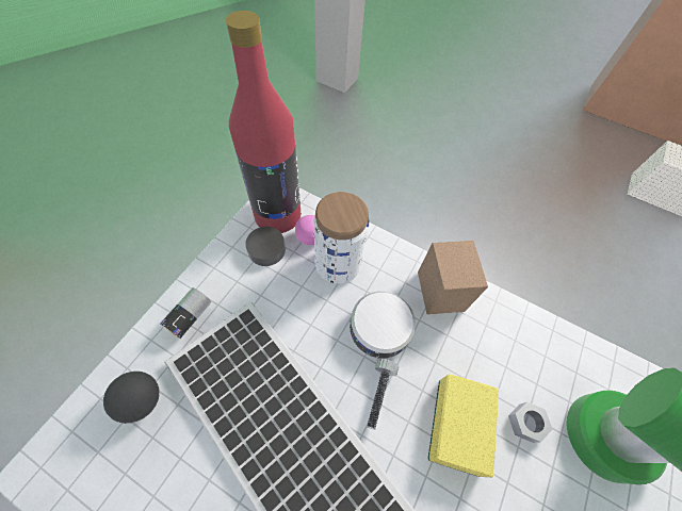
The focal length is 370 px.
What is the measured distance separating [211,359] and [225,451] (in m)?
0.109

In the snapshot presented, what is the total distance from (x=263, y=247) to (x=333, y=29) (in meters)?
1.662

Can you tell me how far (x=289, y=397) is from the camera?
44.3cm

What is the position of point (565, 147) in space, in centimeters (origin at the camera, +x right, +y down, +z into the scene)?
(117.2, -56.5, 191.6)

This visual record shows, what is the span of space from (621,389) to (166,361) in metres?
0.590

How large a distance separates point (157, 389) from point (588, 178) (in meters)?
2.072

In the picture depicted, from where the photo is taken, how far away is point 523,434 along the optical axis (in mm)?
432

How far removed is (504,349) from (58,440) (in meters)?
0.564

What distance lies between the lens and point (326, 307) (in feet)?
1.707

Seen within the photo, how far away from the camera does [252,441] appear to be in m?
0.418

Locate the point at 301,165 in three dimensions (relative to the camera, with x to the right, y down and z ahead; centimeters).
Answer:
(-19.4, -43.6, 177.6)

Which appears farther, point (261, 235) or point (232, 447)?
point (261, 235)

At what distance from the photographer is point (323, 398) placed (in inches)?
17.60

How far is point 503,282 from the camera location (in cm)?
150.9

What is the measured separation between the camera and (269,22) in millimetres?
2363

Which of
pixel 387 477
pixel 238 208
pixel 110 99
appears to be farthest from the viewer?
pixel 110 99

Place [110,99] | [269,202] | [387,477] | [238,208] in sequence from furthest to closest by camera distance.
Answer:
[110,99]
[238,208]
[269,202]
[387,477]

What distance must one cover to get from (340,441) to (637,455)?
1.027 feet

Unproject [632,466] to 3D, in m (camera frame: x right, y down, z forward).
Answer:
(0.323, 0.234, 0.406)

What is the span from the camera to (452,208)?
168.8cm

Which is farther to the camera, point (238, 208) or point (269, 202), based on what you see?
point (238, 208)

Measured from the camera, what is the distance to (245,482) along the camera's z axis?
0.401 meters

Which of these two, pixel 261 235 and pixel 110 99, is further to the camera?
pixel 110 99
